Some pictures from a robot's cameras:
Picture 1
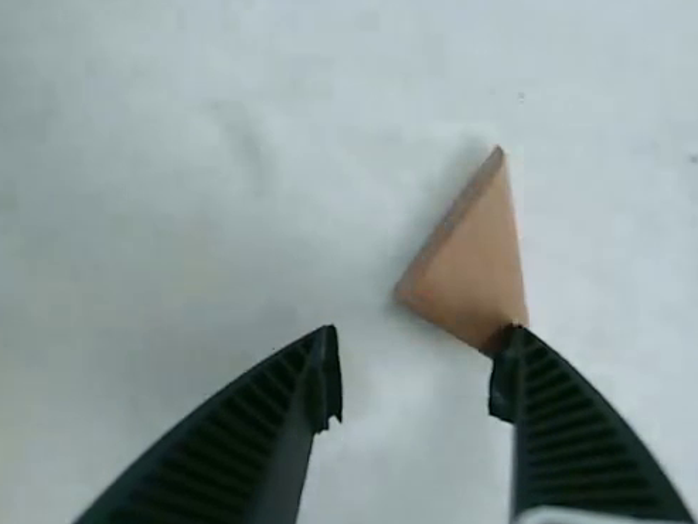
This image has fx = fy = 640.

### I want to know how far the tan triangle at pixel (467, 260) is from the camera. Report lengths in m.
0.122 meters

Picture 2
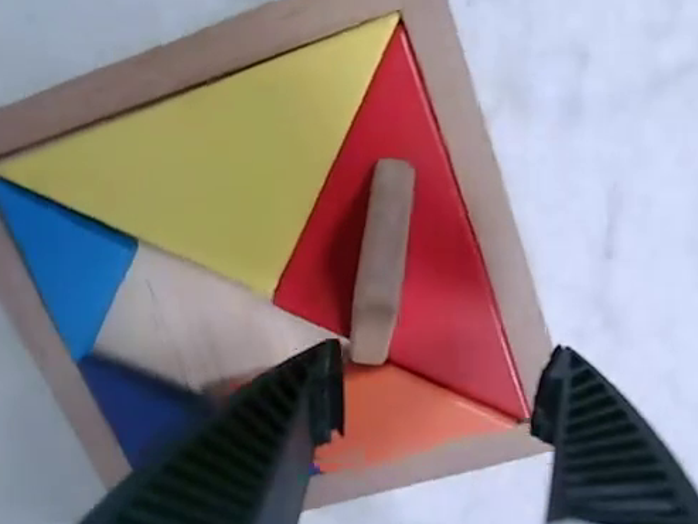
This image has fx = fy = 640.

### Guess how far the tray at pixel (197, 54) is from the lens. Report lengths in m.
0.132 meters

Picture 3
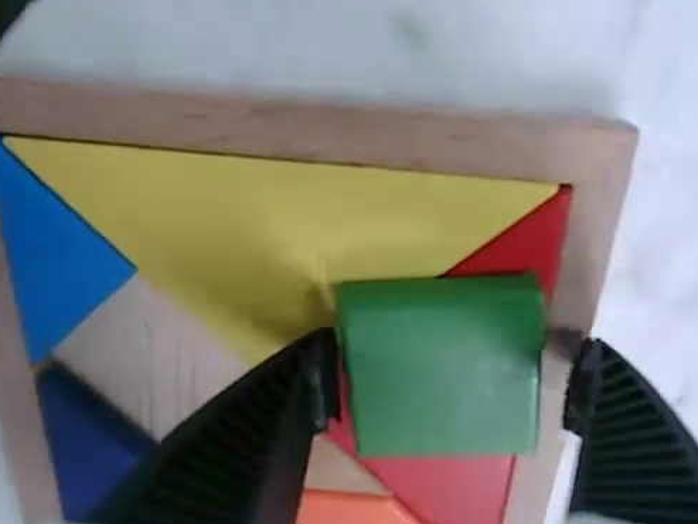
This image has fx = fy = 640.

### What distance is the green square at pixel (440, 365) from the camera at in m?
0.120 meters

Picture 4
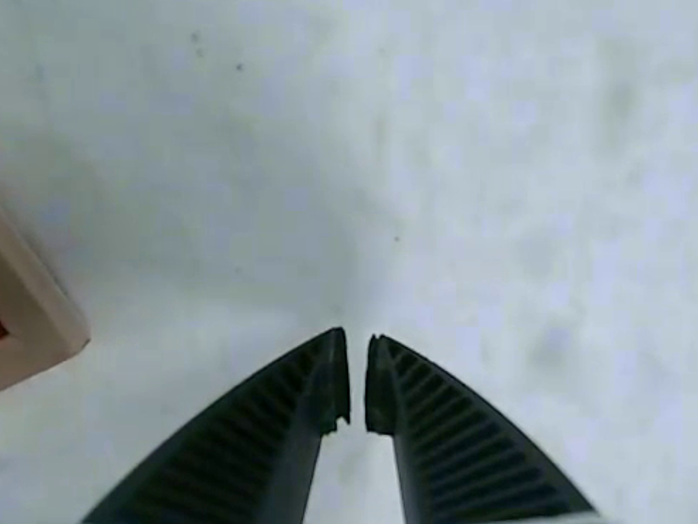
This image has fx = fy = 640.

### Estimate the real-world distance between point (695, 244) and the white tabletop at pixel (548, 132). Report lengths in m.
0.036 meters

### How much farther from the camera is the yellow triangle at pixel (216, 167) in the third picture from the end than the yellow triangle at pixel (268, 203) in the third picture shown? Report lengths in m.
0.024 meters

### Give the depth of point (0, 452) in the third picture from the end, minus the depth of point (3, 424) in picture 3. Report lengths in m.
0.040 meters

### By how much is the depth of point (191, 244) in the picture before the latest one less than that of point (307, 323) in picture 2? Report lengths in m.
0.037 meters

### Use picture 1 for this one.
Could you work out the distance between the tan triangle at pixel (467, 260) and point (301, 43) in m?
0.052 meters

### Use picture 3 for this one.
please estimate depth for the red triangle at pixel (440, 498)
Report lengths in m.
0.143 meters

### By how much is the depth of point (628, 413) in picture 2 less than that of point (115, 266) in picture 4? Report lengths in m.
0.032 meters

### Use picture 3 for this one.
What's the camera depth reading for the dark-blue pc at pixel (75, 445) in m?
0.146 meters

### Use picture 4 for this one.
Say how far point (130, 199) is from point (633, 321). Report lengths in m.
0.102 meters

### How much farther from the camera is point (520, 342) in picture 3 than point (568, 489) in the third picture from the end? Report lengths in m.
0.030 meters

